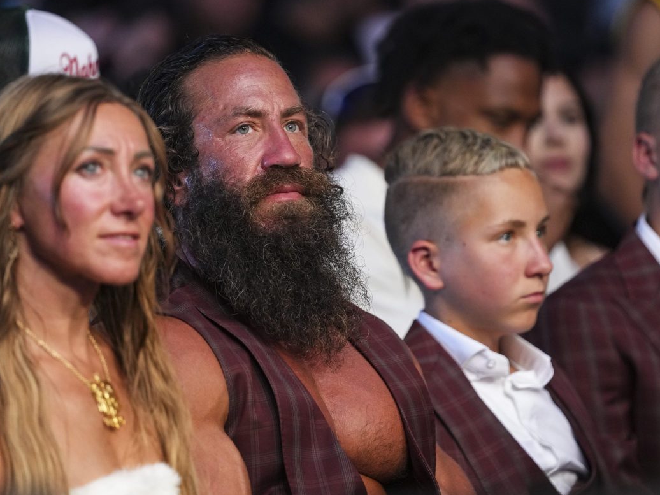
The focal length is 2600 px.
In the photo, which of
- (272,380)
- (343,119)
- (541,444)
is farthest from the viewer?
(343,119)

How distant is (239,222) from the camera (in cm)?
525

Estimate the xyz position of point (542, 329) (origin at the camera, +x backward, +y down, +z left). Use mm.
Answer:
(-6726, 211, -549)

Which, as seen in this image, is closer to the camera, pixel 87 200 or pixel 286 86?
pixel 87 200

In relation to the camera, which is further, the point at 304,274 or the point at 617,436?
the point at 617,436

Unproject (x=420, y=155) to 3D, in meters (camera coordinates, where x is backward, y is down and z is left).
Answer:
(-6.47, -0.23, -0.23)

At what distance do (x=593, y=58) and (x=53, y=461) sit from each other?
7804mm

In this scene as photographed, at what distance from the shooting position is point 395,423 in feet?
17.4

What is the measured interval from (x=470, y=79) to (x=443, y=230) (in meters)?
2.09

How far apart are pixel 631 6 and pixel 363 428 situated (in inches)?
192

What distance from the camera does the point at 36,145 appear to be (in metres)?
4.08

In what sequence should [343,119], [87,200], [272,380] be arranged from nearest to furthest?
[87,200] < [272,380] < [343,119]

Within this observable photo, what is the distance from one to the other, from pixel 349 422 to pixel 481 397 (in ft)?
2.94

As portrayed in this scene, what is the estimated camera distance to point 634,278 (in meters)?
6.85

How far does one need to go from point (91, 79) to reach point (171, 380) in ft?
1.75

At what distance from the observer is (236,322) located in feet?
16.9

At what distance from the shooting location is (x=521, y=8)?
9.04 metres

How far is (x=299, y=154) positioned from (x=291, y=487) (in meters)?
0.88

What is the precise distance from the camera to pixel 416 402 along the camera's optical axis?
17.7ft

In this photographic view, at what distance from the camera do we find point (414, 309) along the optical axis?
7358 millimetres

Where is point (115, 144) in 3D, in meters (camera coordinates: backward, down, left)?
(-4.13, -0.16, 0.34)

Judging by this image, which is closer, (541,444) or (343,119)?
(541,444)

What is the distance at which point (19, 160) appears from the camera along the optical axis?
13.4ft
